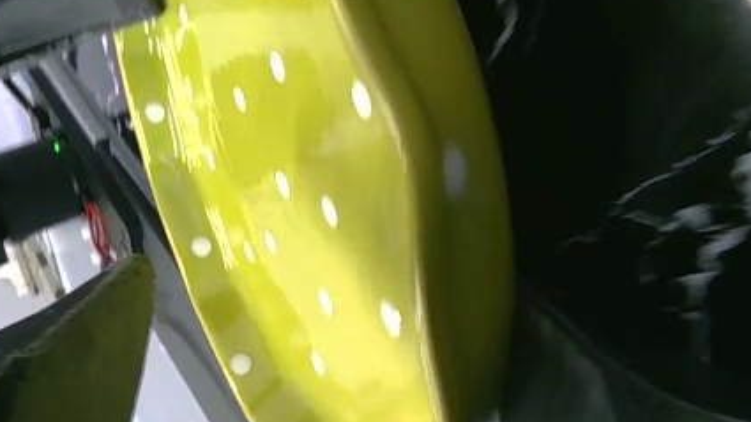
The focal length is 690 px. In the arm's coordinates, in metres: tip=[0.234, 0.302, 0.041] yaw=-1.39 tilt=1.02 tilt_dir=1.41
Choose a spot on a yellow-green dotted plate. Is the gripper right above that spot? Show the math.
Yellow-green dotted plate: at (304, 89)
Spot straight below the gripper: (358, 251)
Error right in the image ≈ -0.023 m
Error up in the image ≈ 0.031 m
Image right, in the arm's axes = (cos(yaw), sin(yaw)) = (cos(-1.39), sin(-1.39)) = (0.180, -0.984)
Image up, in the arm's axes = (-sin(yaw), cos(yaw)) = (0.984, 0.180)
Move = error right × image right + error up × image up = -0.023 × (0.180, -0.984) + 0.031 × (0.984, 0.180) = (0.026, 0.028) m
New position = tip + move = (0.234, 0.302) + (0.026, 0.028) = (0.260, 0.330) m
Length of the move = √(0.026² + 0.028²) = 0.038 m
Lined up (within 0.02 m)? 0.038 ≥ 0.02, so no
